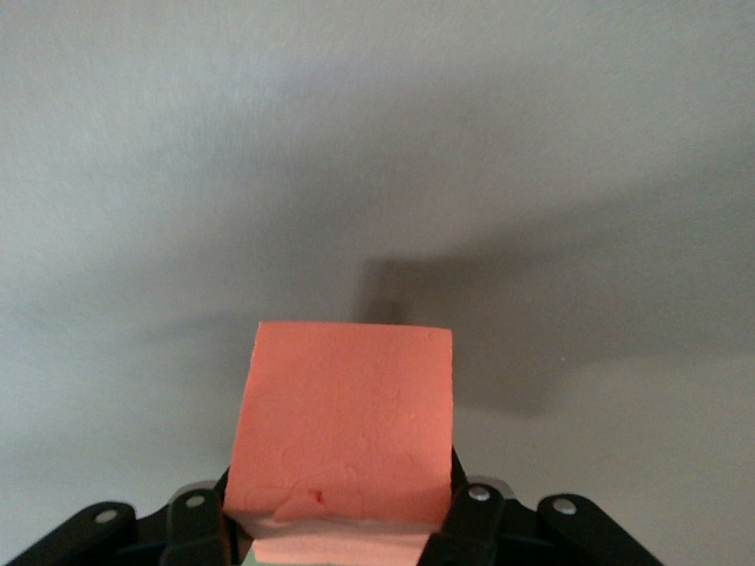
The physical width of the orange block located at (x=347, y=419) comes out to 2 inches.
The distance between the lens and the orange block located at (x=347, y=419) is 5 inches.
